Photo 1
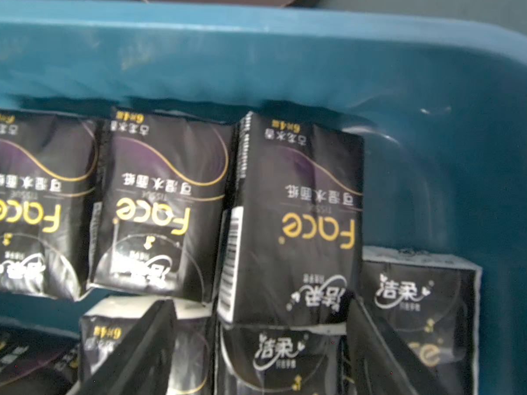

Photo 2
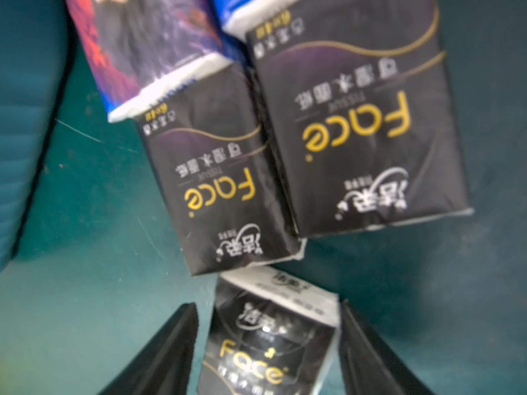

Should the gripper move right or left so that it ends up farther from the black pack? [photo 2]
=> left
